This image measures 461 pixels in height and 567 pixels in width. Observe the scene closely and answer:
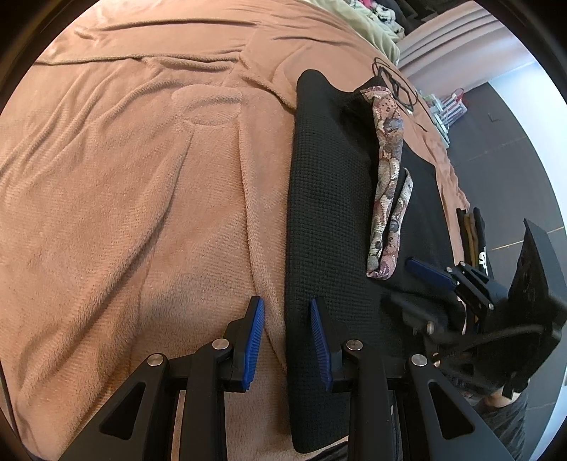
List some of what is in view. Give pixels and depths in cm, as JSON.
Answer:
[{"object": "bed", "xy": [124, 177], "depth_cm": 8.6}]

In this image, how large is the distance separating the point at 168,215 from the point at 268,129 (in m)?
0.099

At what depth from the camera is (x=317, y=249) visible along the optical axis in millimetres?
128

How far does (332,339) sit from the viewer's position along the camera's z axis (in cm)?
8.0

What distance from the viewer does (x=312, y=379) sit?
109mm

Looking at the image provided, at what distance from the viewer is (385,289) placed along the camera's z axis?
161 millimetres

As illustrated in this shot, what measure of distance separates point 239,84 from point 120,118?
102mm

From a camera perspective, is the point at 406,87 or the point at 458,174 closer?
the point at 406,87

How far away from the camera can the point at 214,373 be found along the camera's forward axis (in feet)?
0.197

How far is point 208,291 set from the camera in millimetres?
99

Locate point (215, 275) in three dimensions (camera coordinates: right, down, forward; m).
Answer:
(-0.034, 0.015, 0.103)

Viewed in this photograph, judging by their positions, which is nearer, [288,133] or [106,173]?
[106,173]

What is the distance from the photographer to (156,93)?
0.102 m

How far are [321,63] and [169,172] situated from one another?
0.325 meters

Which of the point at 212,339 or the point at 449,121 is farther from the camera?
the point at 449,121

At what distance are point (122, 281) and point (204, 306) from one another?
41mm

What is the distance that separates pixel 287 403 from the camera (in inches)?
4.13

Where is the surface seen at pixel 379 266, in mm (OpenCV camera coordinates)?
(68, 15, 145)
